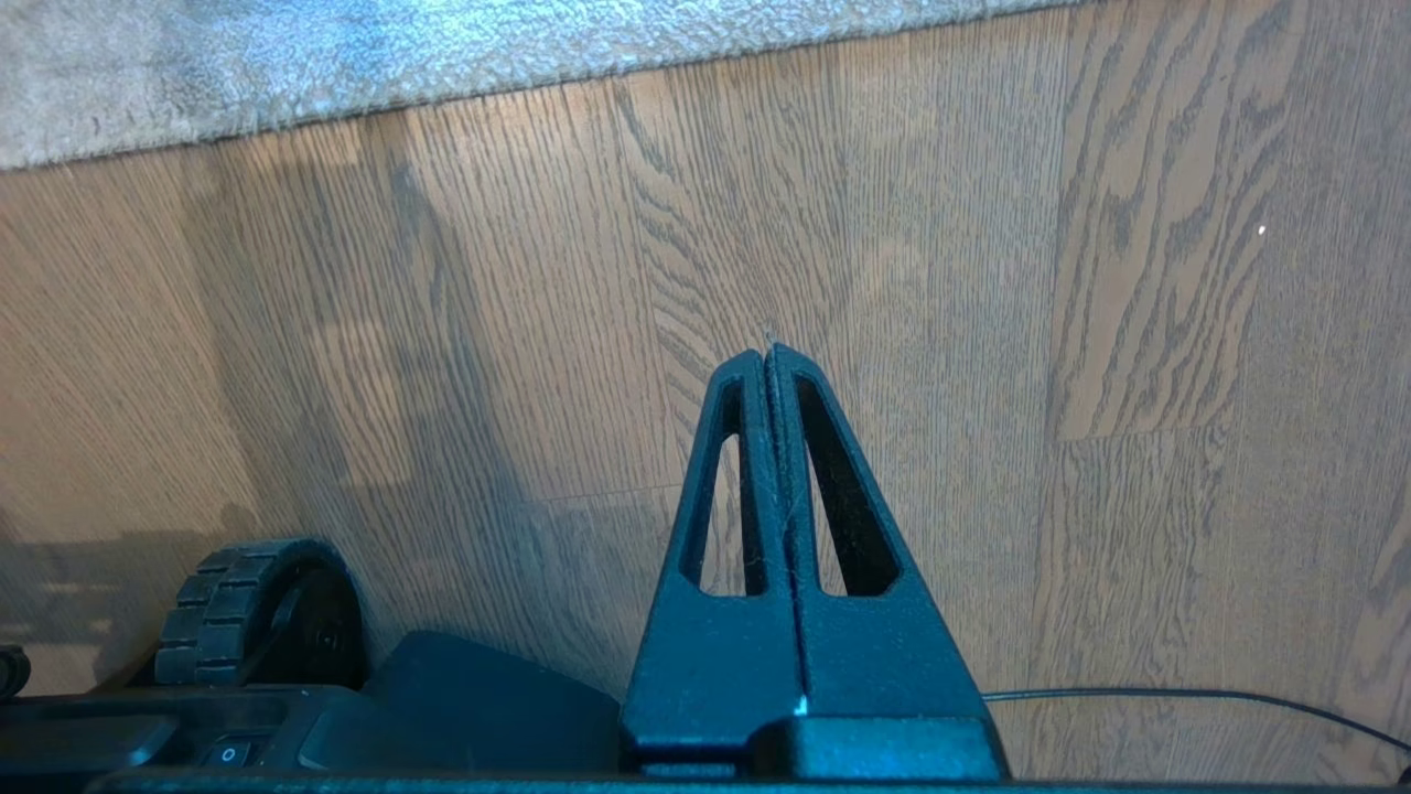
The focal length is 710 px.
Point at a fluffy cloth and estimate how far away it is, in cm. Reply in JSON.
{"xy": [135, 73], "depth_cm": 39.0}
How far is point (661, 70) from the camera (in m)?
0.395
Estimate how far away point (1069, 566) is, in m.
0.522
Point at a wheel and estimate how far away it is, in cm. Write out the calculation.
Position in the image: (261, 626)
Opposite edges: (171, 610), (360, 612)
Size in the image = √((360 − 171)² + (612 − 610)²) = 189 px
True size ≈ 12.6 cm
Distance = focal length × true size ÷ size in the image = 710 × 12.6 ÷ 189 = 47.3 cm
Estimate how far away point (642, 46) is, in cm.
38.4
